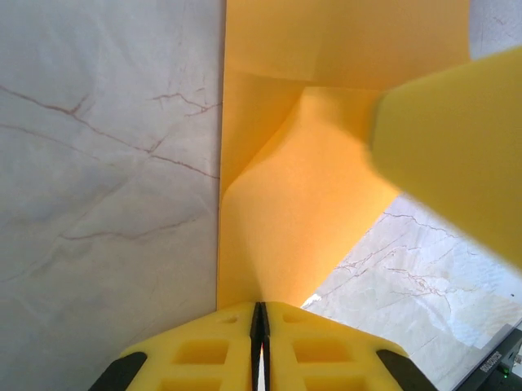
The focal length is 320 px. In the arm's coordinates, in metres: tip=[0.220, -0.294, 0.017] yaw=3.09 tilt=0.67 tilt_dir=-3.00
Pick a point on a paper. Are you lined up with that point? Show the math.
Paper: pixel (311, 64)
Where the gripper would land if lowered vertically: (255, 314)
Offset right in the image: about 0.014 m
Offset up in the image: about 0.069 m
Image right, in the arm's axes = (cos(yaw), sin(yaw)) = (cos(3.09), sin(3.09)) = (-0.999, 0.052)
Image up, in the arm's axes = (-sin(yaw), cos(yaw)) = (-0.052, -0.999)
Move = offset right * image right + offset up * image up = 0.014 * (-0.999, 0.052) + 0.069 * (-0.052, -0.999) = (-0.018, -0.068) m
New position = tip + move = (0.220, -0.294) + (-0.018, -0.068) = (0.202, -0.362) m
Length of the move = sqrt((-0.018)^2 + (-0.068)^2) = 0.070 m
Lined up (within 0.02 m)? 0.070 >= 0.02, so no
